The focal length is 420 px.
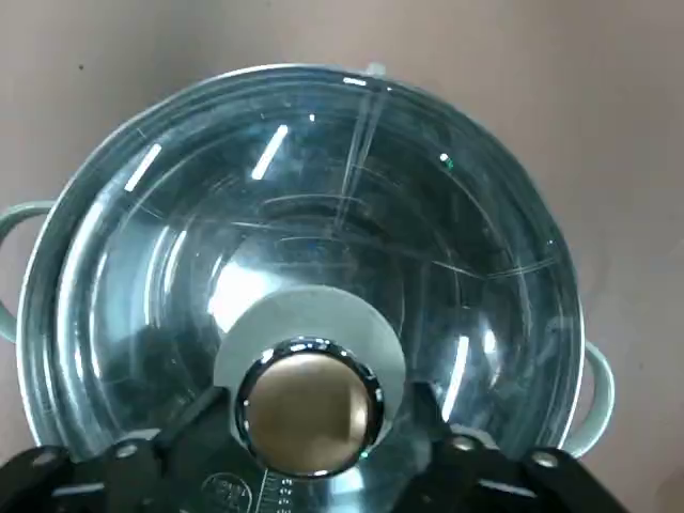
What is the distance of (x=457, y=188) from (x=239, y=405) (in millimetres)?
134

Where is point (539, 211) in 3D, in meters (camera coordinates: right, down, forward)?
(0.084, -0.022, 0.178)

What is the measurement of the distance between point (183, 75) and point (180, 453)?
0.275 metres

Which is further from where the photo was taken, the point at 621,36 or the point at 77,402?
the point at 621,36

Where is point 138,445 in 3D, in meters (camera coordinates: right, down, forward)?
(-0.050, 0.045, 0.100)

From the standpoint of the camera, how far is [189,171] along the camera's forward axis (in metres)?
0.189

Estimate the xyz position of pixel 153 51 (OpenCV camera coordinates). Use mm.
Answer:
(-137, -151, 295)

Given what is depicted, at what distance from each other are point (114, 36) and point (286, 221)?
7.76 inches

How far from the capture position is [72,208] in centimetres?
16.7

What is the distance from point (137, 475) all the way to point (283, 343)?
52 mm

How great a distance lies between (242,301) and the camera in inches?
9.34

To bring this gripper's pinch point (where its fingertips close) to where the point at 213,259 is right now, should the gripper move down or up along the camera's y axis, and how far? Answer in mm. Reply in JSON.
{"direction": "up", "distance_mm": 52}

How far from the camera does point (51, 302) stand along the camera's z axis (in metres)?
0.174

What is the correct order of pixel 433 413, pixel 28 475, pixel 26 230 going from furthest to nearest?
1. pixel 26 230
2. pixel 433 413
3. pixel 28 475

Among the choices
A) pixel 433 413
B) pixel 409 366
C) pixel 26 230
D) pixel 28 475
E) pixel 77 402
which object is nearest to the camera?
pixel 28 475

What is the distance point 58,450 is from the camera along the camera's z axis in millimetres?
97

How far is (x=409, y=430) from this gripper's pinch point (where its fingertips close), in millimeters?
51

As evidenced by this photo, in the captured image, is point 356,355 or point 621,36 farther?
point 621,36

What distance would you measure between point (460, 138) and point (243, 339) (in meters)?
0.124

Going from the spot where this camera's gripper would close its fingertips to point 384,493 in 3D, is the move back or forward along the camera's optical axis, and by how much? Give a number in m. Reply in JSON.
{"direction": "forward", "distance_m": 0.035}

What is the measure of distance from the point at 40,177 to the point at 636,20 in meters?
0.459

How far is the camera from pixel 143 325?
202 mm

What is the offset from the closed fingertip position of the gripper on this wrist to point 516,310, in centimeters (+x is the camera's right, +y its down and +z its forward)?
(8.9, -2.8, 3.8)

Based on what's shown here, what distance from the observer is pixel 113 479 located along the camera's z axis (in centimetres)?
9.1

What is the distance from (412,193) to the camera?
21.2 cm

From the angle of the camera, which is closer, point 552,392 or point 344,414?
point 344,414

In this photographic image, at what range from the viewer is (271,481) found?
0.637ft
